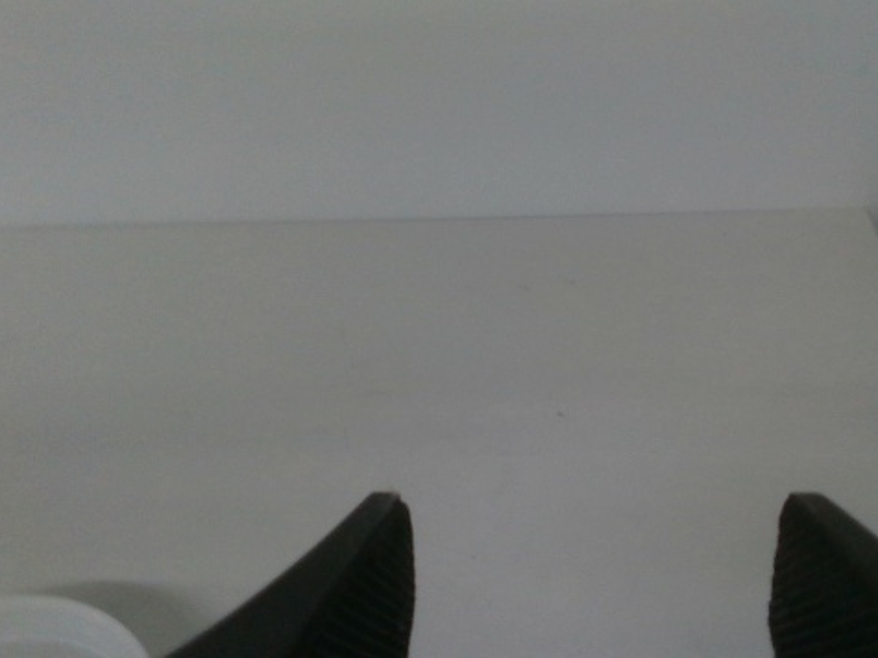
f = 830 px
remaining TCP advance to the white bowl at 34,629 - 21.7 centimeters
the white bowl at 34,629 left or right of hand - left
